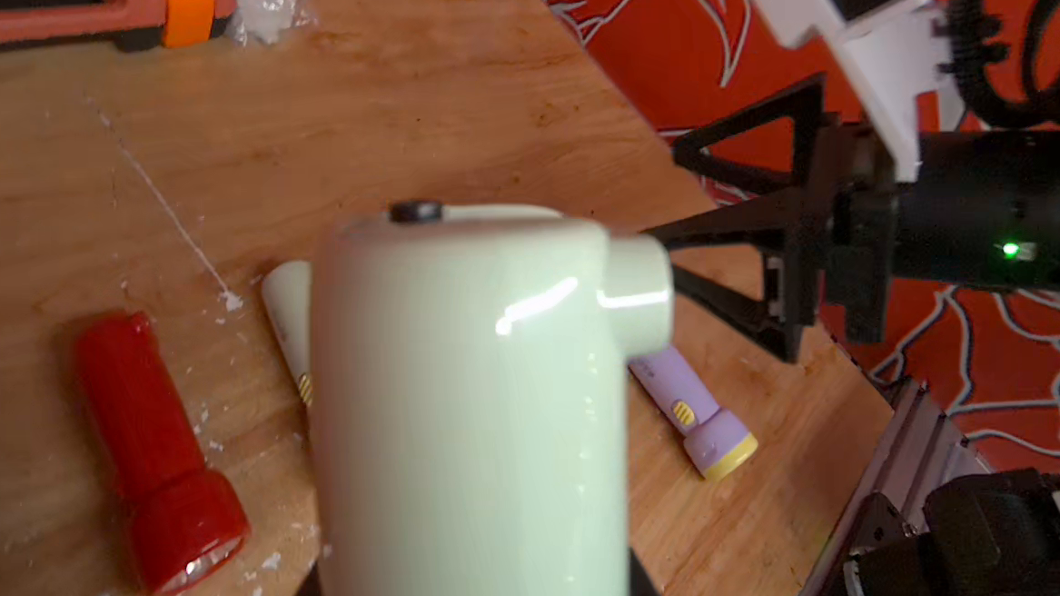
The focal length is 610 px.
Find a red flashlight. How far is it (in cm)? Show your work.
Pixel: (184, 511)
Opposite edges: (115, 313), (203, 576)
Span in pixels = √((203 − 115)² + (576 − 313)²) = 277 px
Physical span ≈ 12.4 cm
Distance from the camera = focal length × physical span / span in pixels = 610 × 12.4 / 277 = 27.3 cm
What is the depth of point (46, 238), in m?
0.338
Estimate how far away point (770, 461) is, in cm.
49.7
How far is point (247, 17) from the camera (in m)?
0.486
